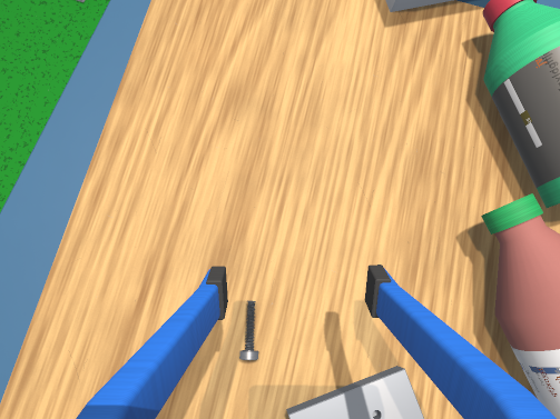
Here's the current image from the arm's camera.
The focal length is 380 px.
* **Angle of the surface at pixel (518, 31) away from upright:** 32 deg
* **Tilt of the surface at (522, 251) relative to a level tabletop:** 57 deg
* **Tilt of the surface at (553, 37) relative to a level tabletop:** 25 deg
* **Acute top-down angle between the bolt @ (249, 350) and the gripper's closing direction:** 88 deg
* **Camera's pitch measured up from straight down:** 16 deg
